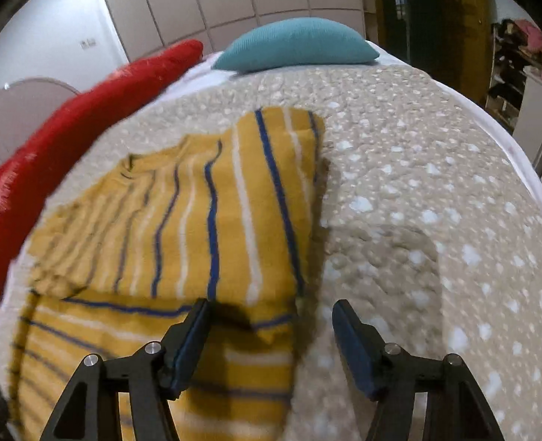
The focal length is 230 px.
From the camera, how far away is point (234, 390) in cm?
9.1

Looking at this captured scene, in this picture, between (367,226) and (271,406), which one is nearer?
(271,406)

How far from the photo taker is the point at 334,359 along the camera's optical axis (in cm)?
10.4

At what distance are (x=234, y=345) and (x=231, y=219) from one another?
0.07m

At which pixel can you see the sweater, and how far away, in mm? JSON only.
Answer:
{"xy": [208, 216], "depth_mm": 139}

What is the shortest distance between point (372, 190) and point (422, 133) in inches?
5.20

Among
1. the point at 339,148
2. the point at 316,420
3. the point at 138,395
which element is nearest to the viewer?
the point at 138,395

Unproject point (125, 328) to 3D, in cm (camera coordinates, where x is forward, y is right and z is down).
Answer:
(12.6, -10.5, 7.5)

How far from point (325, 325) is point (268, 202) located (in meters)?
0.08

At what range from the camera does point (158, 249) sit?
0.14 meters

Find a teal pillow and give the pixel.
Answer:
[298, 45]

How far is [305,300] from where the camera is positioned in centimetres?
13.0

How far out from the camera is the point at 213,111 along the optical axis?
0.36 m

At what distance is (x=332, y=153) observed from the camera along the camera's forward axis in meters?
0.21

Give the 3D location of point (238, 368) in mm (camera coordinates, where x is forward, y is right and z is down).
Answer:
(98, -16, 74)

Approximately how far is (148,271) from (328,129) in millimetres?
231

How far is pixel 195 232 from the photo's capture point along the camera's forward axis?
136 mm

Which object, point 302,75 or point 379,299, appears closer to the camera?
point 379,299

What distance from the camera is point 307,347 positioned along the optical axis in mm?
112
